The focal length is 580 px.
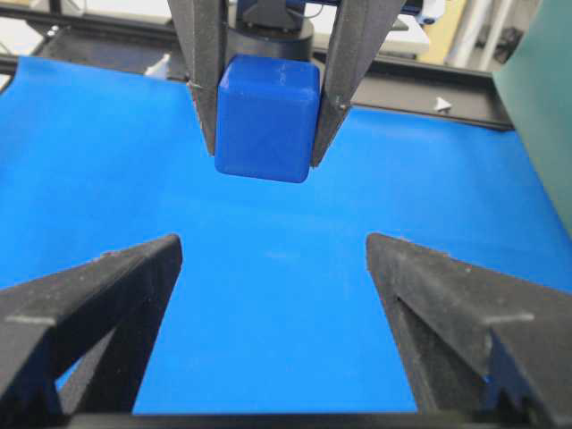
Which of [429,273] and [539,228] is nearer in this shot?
[429,273]

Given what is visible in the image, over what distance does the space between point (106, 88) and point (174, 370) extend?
0.43m

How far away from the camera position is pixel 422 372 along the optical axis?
0.12 meters

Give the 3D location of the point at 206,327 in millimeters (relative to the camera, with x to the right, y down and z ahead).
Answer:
(-62, 86, 479)

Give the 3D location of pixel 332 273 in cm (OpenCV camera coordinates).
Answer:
(4.8, 4.8, 55.4)

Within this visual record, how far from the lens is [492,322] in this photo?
0.280 ft

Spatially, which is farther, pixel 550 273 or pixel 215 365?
pixel 550 273

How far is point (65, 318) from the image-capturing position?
8.7 centimetres

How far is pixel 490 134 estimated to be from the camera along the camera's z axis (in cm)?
80.3

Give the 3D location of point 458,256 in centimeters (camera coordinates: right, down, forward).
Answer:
(18.1, 3.4, 59.7)

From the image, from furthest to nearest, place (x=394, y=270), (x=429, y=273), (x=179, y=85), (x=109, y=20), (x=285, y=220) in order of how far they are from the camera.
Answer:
1. (x=109, y=20)
2. (x=179, y=85)
3. (x=285, y=220)
4. (x=394, y=270)
5. (x=429, y=273)

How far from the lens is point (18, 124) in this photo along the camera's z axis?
63.6 cm

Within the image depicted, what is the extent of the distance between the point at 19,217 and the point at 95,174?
9.6 cm

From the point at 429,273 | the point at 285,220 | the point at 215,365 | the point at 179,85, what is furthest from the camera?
the point at 179,85

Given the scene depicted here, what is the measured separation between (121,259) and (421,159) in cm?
64.5

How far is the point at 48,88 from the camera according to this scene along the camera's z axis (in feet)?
2.31

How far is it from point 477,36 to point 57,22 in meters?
2.04

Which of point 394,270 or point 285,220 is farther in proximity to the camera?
point 285,220

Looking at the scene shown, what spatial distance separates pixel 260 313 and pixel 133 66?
463mm

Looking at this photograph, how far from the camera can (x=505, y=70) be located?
0.91m

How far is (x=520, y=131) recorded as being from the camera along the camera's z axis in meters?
0.81

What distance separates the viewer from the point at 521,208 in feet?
2.24

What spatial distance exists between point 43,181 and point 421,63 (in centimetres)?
61.6
